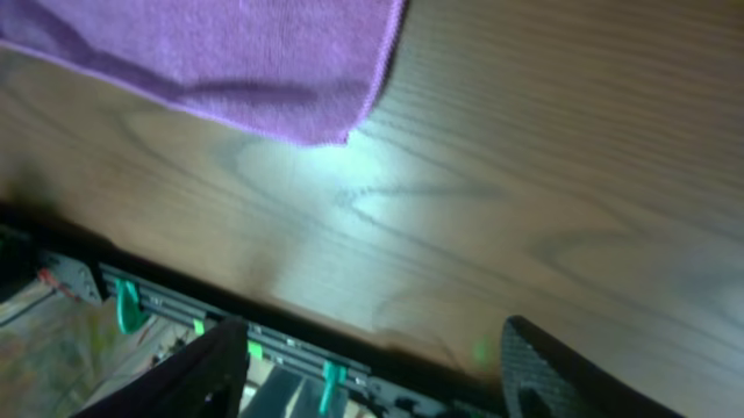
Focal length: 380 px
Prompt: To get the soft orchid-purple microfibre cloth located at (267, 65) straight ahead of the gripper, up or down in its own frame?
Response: Up

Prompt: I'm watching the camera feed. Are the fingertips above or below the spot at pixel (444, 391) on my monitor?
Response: Above

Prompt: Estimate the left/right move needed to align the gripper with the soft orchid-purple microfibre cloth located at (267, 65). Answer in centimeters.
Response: Left: 6.2 centimeters

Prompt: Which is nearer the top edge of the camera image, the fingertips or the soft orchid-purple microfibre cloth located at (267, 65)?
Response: The soft orchid-purple microfibre cloth located at (267, 65)

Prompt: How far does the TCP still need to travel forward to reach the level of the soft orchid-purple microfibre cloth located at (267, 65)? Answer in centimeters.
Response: 17.0 centimeters

